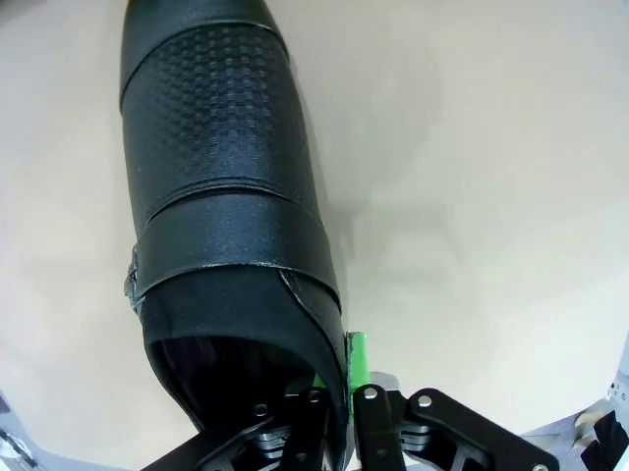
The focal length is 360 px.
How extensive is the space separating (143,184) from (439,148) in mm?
141

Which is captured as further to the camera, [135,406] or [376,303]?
[135,406]

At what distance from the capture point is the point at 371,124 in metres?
0.17

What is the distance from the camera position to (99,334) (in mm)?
211

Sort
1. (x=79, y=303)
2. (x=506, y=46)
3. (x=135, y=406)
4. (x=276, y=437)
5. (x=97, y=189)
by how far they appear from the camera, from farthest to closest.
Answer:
(x=135, y=406), (x=79, y=303), (x=97, y=189), (x=506, y=46), (x=276, y=437)

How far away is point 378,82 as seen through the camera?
16.4cm

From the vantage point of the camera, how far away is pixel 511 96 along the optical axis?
0.16m

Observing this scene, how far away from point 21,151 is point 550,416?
454mm

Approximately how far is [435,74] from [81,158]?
20.5 centimetres

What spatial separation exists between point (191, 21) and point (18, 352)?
29.9 cm

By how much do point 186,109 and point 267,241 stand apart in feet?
0.18

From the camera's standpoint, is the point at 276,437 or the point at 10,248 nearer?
the point at 276,437

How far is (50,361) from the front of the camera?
222mm

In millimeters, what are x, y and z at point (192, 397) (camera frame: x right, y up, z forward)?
(-41, -51, 107)

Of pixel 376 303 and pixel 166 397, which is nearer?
pixel 376 303

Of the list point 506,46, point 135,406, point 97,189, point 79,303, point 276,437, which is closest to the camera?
point 276,437

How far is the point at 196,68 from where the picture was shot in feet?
0.38

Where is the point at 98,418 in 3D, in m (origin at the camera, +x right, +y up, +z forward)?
(-0.183, -0.148, 0.238)

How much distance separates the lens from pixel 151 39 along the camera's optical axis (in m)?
0.12

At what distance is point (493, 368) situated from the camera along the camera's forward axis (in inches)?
8.40

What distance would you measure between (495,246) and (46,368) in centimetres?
34.7

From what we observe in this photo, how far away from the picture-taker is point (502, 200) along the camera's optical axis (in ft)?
0.59

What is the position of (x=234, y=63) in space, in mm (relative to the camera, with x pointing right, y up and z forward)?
(-29, 67, 117)
